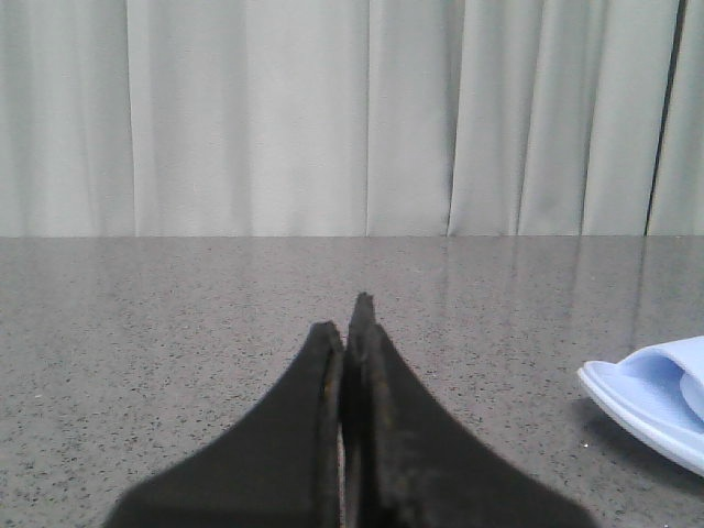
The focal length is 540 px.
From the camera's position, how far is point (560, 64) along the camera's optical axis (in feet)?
2.358

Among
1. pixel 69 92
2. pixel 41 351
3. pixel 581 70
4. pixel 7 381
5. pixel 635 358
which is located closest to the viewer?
pixel 635 358

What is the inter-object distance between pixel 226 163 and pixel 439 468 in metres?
0.693

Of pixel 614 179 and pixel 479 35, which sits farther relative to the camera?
pixel 614 179

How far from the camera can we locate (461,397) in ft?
1.134

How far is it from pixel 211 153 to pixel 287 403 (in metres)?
0.672

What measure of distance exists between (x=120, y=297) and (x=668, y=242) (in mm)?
699

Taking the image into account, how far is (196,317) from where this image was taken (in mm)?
473

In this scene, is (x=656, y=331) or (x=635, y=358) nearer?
(x=635, y=358)

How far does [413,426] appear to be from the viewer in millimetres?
77

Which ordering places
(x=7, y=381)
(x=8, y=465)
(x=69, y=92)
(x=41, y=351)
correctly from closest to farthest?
(x=8, y=465)
(x=7, y=381)
(x=41, y=351)
(x=69, y=92)

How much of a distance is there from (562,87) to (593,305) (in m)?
0.347

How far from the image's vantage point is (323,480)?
0.067 metres

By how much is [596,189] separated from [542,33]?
9.00 inches

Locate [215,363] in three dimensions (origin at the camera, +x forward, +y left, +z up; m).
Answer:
(0.389, 0.099, -0.089)

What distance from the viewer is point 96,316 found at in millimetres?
474

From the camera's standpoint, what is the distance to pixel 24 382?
362 mm

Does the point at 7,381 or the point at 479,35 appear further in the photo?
the point at 479,35

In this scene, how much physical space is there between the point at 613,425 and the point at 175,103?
23.83 inches

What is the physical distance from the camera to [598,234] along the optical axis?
0.788 metres

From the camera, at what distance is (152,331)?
44.4cm

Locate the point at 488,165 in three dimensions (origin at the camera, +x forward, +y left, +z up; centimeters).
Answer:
(73.8, -18.6, 10.1)

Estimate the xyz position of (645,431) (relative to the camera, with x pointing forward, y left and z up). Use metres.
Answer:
(0.268, -0.144, -0.095)
